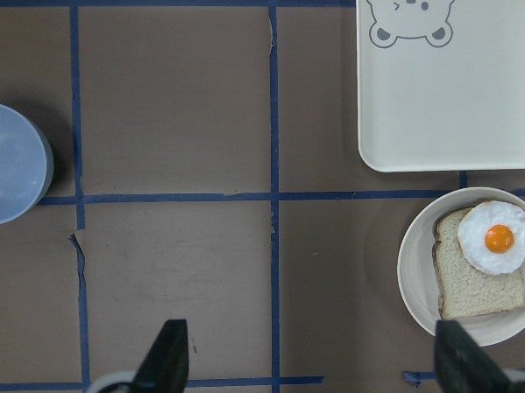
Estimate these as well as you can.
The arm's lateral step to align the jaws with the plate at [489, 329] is 252 millimeters right.
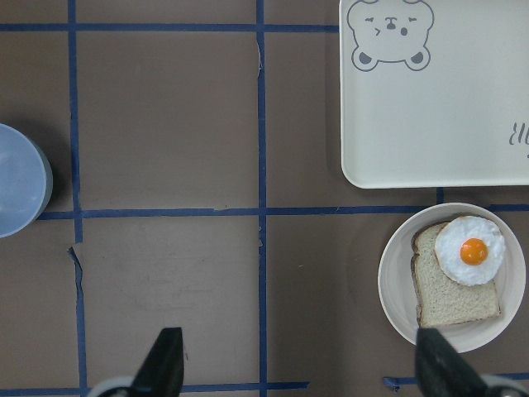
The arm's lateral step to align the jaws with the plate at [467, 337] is 252 millimeters right.
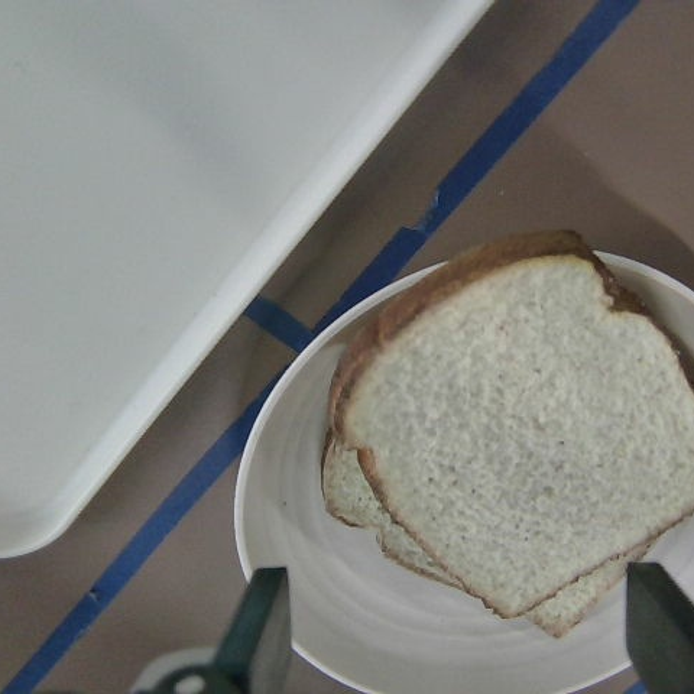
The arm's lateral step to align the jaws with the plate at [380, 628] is 22 millimeters left.
